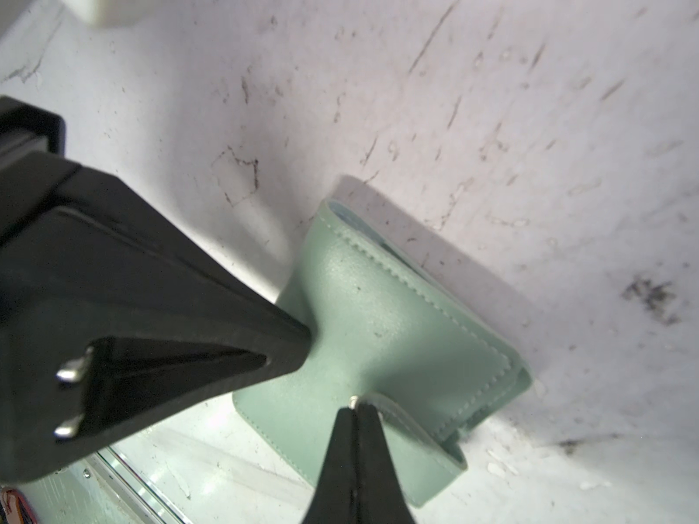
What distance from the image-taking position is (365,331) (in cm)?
9.8

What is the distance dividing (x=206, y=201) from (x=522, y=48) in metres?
0.124

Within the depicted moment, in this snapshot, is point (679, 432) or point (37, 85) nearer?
point (679, 432)

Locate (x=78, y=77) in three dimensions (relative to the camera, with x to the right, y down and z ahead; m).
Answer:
(-0.136, -0.087, 0.148)

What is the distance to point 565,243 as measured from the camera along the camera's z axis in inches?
3.01

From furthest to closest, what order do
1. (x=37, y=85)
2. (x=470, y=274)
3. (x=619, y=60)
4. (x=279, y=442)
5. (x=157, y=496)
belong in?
1. (x=157, y=496)
2. (x=37, y=85)
3. (x=279, y=442)
4. (x=470, y=274)
5. (x=619, y=60)

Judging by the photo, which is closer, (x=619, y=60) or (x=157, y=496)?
(x=619, y=60)

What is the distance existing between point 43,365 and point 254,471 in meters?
0.148

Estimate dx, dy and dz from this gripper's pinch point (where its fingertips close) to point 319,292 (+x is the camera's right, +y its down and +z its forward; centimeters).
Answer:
(-1.2, -3.9, 0.6)

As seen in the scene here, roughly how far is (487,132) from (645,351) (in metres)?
0.067

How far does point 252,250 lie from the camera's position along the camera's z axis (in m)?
0.127

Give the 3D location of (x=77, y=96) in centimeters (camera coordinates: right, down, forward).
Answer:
(-14.0, -8.0, 15.2)

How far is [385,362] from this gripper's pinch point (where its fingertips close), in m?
0.021

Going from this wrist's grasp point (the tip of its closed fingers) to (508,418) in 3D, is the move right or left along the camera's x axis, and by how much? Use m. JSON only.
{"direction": "right", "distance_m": 0.050}

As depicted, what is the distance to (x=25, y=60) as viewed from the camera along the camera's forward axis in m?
0.166

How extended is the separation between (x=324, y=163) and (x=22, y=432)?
0.326 feet

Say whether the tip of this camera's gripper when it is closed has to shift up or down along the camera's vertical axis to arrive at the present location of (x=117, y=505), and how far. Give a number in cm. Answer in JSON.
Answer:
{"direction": "down", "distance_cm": 18.3}

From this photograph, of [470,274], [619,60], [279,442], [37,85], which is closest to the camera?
[619,60]

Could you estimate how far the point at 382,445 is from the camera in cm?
7.7

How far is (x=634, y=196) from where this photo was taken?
0.068 meters

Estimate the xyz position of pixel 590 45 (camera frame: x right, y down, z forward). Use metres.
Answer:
(0.054, -0.045, 0.064)

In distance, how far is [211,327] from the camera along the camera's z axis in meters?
0.079

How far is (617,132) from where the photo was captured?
0.216 feet

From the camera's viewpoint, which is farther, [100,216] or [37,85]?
[37,85]

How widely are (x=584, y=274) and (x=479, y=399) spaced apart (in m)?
0.043

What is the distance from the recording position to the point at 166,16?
0.113m

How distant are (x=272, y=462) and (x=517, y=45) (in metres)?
0.198
